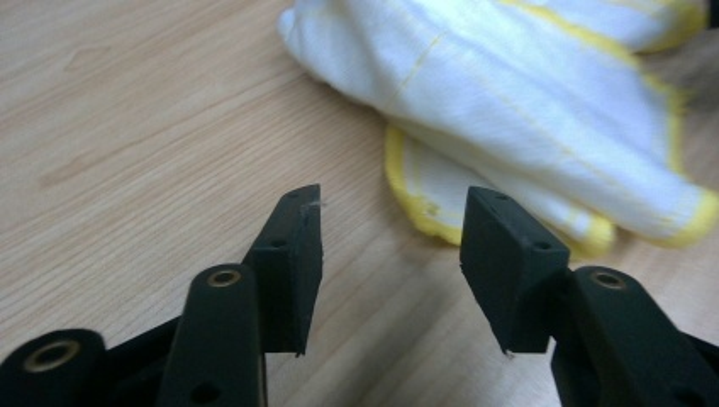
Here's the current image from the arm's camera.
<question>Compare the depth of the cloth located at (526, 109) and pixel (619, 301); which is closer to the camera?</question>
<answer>That's pixel (619, 301).</answer>
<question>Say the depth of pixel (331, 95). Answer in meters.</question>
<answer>Looks like 0.157m.</answer>
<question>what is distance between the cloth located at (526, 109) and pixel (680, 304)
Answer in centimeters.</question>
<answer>Around 7.8cm.</answer>
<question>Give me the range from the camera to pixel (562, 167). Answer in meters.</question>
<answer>Roughly 0.104m from the viewpoint.</answer>
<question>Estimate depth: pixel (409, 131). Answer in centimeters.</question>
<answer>Approximately 13.7cm.</answer>
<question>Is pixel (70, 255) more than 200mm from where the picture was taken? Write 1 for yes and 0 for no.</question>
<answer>0</answer>
